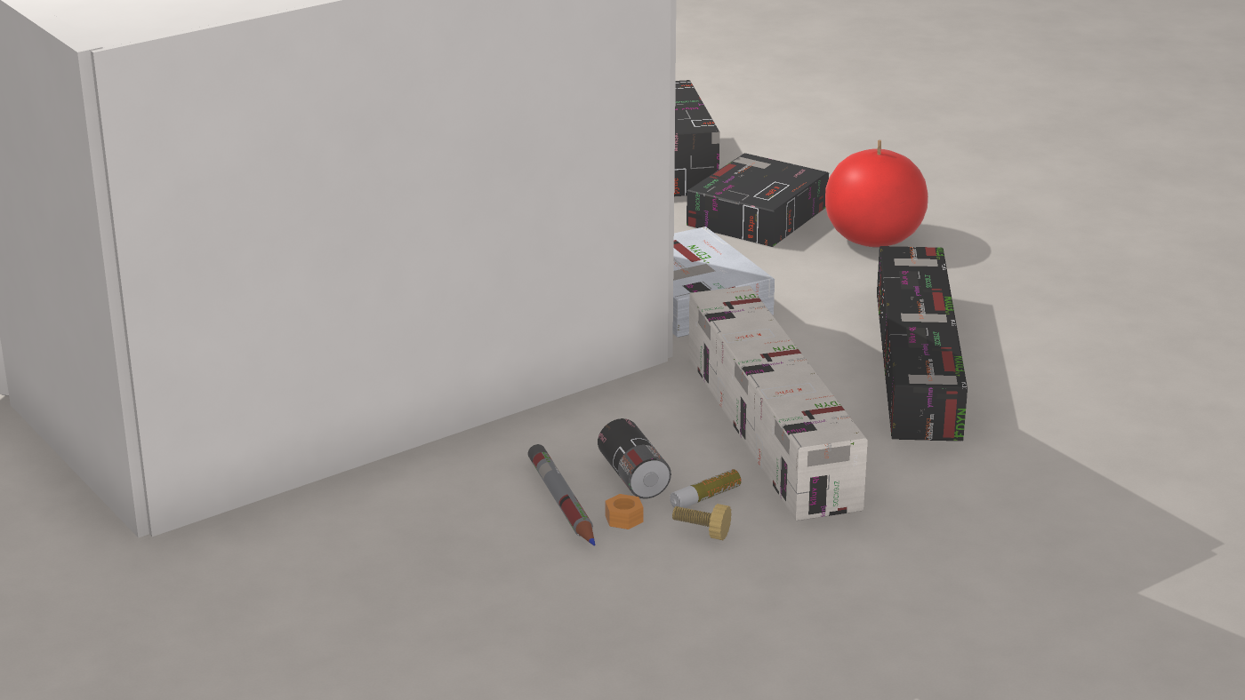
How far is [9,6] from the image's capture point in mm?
1114

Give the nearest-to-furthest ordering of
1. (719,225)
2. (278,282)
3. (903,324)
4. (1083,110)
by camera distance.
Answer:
(278,282), (903,324), (719,225), (1083,110)

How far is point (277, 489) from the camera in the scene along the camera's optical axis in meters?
1.219

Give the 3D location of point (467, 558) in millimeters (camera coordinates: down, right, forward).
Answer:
(113, -84, 1160)

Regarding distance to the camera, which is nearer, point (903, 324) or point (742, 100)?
point (903, 324)

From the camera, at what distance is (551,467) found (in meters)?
1.225

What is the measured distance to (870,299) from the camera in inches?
56.78

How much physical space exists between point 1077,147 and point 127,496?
0.843 meters

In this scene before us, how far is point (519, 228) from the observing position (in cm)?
125.1

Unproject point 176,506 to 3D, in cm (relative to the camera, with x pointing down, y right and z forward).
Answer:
(8.7, -24.6, 118.2)

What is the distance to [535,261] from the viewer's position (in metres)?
1.268

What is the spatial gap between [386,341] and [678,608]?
241mm

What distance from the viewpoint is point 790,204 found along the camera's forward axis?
1.523 metres

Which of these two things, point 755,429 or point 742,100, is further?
point 742,100

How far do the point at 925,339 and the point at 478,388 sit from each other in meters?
0.274

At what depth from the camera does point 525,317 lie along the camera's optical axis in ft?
4.197

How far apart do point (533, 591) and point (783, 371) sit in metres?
0.217
